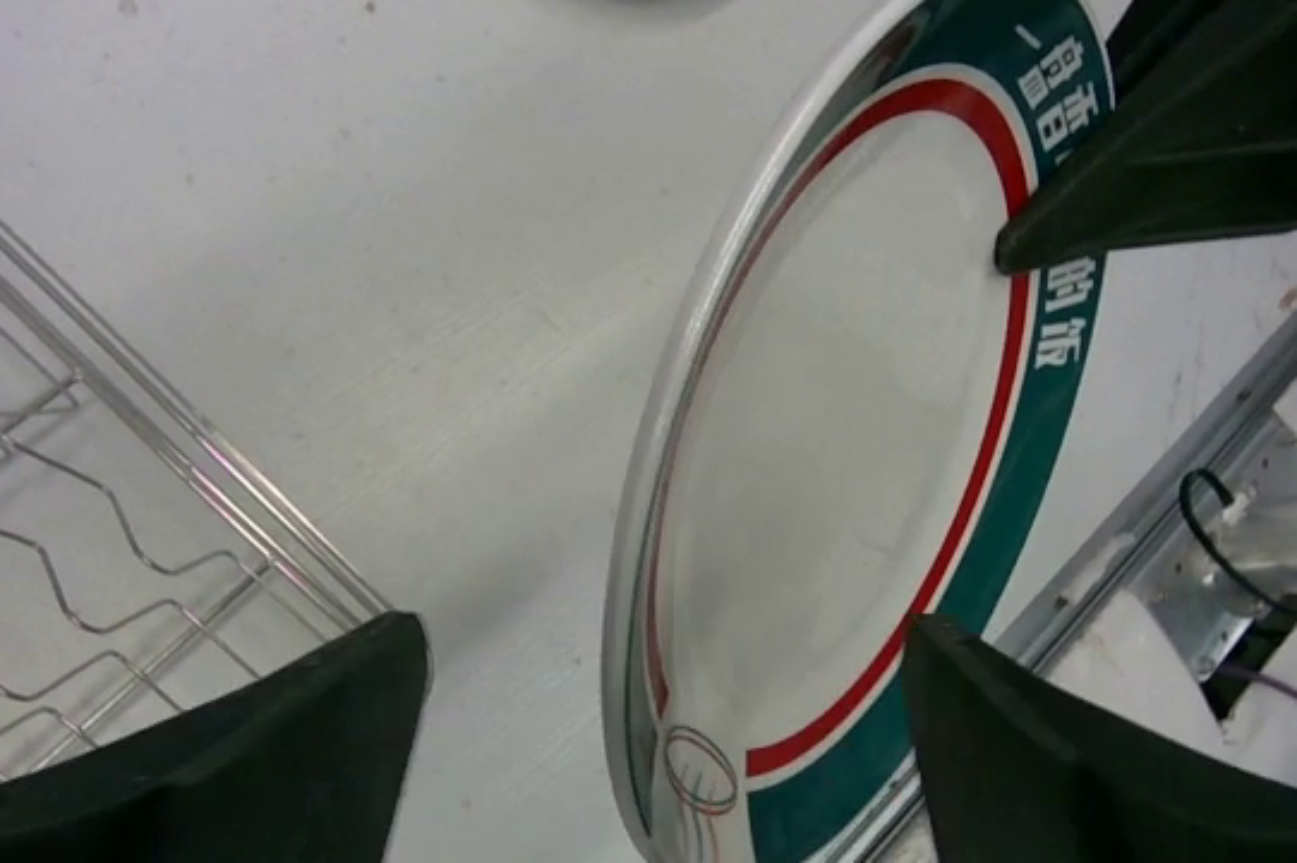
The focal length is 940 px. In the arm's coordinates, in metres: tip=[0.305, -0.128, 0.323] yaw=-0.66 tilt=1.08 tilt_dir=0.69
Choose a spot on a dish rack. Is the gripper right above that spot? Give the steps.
Dish rack: at (118, 571)
Where the gripper would land: (655, 633)
Error right in the image ≈ -0.133 m
Error up in the image ≈ 0.038 m
Image right, in the arm's axes = (cos(yaw), sin(yaw)) = (cos(-0.66), sin(-0.66)) = (0.790, -0.613)
Image up, in the arm's axes = (-sin(yaw), cos(yaw)) = (0.613, 0.790)
Move = error right × image right + error up × image up = -0.133 × (0.790, -0.613) + 0.038 × (0.613, 0.790) = (-0.082, 0.112) m
Goal = tip + move = (0.305, -0.128) + (-0.082, 0.112) = (0.223, -0.016) m
Distance to move = √((-0.082)² + 0.112²) = 0.139 m
Lined up (within 0.02 m)? 0.139 ≥ 0.02, so no
